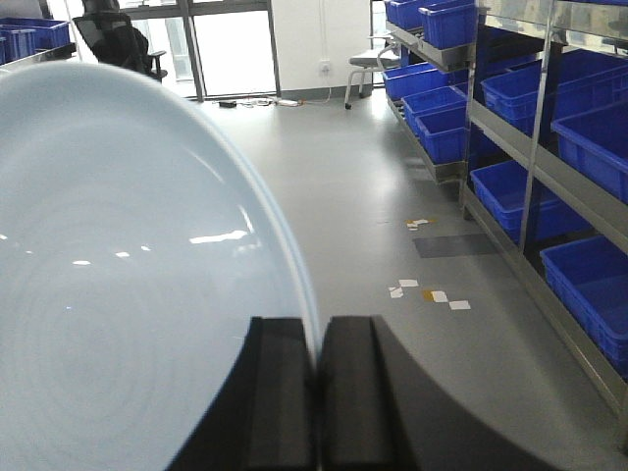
Work out how far the pale blue plate near (x=128, y=293) is from the camera's viewpoint. In feet, please. Digits only.
Answer: 0.5
Give the depth of the point at (x=62, y=356) relative to the camera. In feet, please. Digits only.
Answer: 0.5
Camera-wise, the point at (x=417, y=455) or the point at (x=504, y=334), which is closer?
Answer: point at (x=417, y=455)
Between the point at (x=450, y=120) and the point at (x=468, y=122), what's closest to the camera?
Answer: point at (x=468, y=122)
At what distance from the camera does the point at (x=510, y=17) appear (feet)? Digits only.
Answer: 5.5
Depth to the point at (x=490, y=132), please. In feet, please. Digits only.
Answer: 6.3
